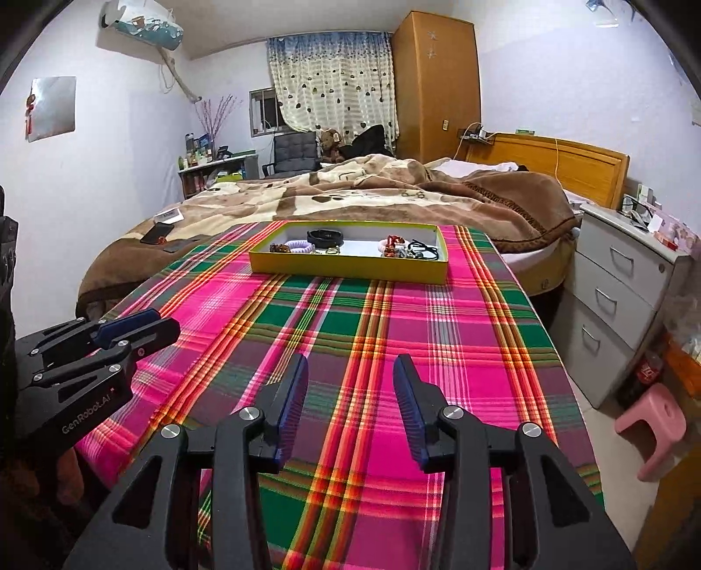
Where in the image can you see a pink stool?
(653, 425)

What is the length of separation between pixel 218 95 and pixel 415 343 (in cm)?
321.8

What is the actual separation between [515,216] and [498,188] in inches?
8.91

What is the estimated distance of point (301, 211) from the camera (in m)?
0.916

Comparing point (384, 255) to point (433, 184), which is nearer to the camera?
point (384, 255)

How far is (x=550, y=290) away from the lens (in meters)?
0.827

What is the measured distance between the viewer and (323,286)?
1.133 feet

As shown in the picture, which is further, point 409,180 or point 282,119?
point 282,119

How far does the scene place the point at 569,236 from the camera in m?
0.685

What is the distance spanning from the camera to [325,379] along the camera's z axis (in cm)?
21.5

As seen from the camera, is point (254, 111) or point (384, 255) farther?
point (254, 111)

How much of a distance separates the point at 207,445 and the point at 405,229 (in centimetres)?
45.0

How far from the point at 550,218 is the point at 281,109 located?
2.611 m

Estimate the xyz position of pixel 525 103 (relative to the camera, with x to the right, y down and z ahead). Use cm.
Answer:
(116.2, -124.6, 113.8)

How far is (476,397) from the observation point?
0.612ft

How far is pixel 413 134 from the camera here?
198.4 centimetres

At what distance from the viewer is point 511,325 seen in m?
0.255

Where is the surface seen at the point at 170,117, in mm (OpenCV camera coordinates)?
(-1703, -1687, 1729)
